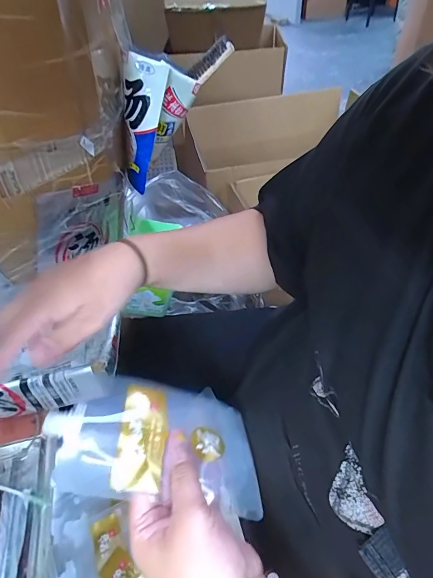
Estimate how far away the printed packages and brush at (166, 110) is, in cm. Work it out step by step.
Opposite edges: (225, 36), (130, 185)
True size parallel to the image plane ≈ 24.2 cm
Apparent size = √((225 - 130)² + (185 - 36)²) = 177 px
Focal length ≈ 360 px
Depth = focal length · true size / apparent size = 360 · 24.2 / 177 = 49.2 cm
